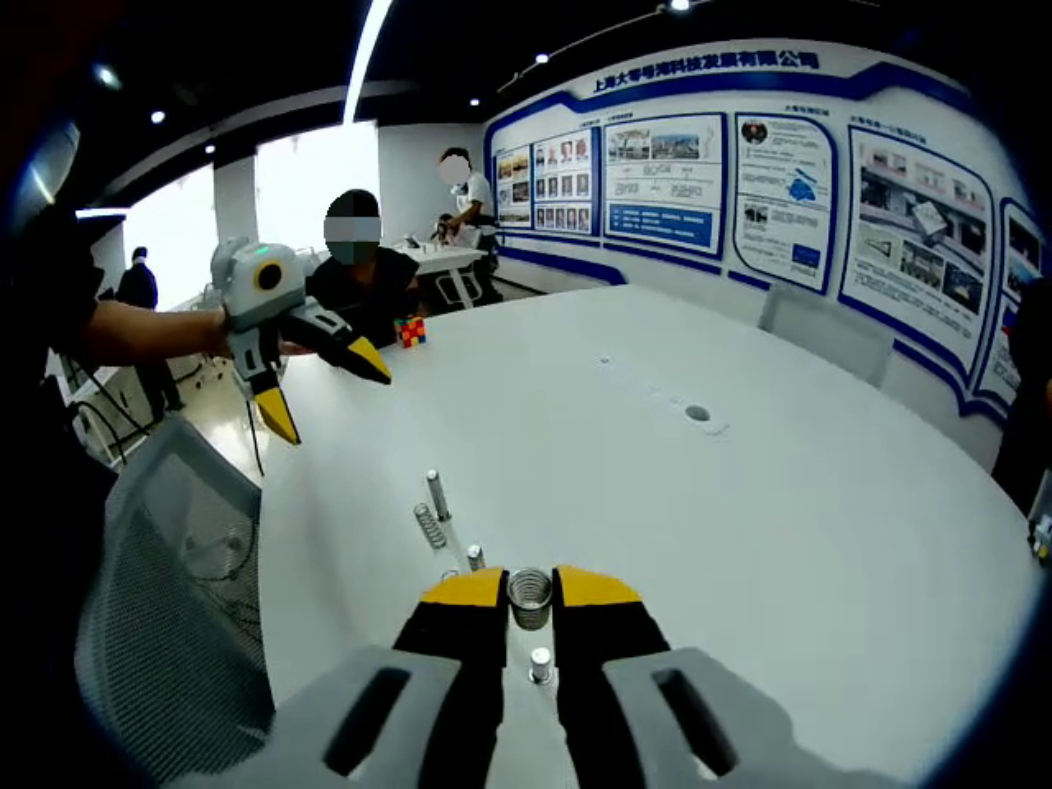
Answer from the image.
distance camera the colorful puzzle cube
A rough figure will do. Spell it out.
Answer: seventy-one centimetres
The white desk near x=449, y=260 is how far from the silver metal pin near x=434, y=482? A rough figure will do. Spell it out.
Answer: two hundred fifteen centimetres
